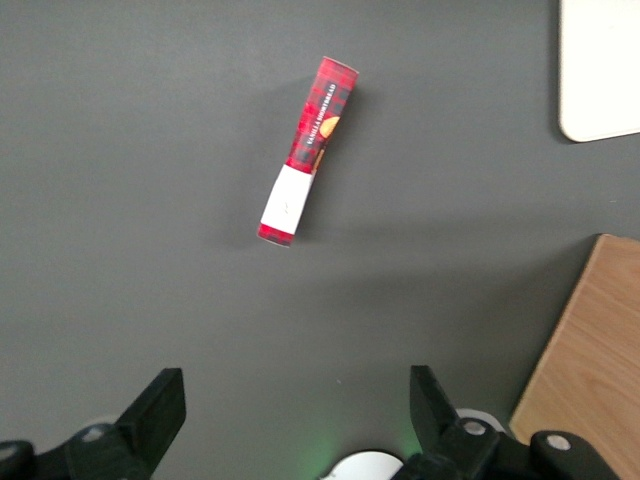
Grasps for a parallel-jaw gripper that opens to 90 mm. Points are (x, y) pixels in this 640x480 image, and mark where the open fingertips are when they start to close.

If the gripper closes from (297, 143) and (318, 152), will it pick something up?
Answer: No

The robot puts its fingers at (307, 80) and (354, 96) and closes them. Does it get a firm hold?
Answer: No

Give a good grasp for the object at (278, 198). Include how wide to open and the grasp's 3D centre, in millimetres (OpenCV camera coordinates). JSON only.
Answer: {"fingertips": [[282, 147], [326, 166]], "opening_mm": 56, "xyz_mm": [-21, -104, 455]}

